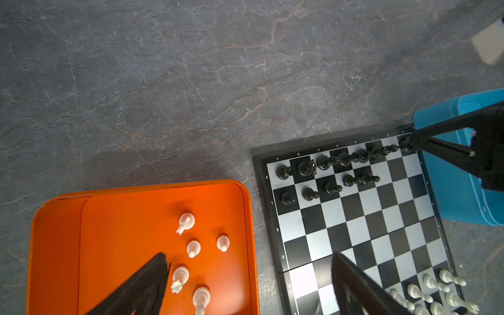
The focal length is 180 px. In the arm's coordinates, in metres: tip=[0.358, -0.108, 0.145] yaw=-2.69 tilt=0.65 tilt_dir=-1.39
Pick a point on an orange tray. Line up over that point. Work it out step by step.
Orange tray: at (54, 245)
Going straight down, the gripper lands at: (227, 220)
Gap right in the image ≈ -0.158 m
Gap up in the image ≈ -0.010 m
Image right, in the arm's axes = (cos(yaw), sin(yaw)) = (cos(-2.69), sin(-2.69)) = (-0.900, -0.436)
Image up, in the arm's axes = (-sin(yaw), cos(yaw)) = (0.436, -0.900)
Move = gap right × image right + gap up × image up = -0.158 × (-0.900, -0.436) + (-0.010) × (0.436, -0.900) = (0.138, 0.078) m
New position = tip + move = (0.358, -0.108) + (0.138, 0.078) = (0.496, -0.030) m
Distance to move = √(0.138² + 0.078²) = 0.159 m
Lined up before moving (within 0.02 m)? 0.159 ≥ 0.02, so no
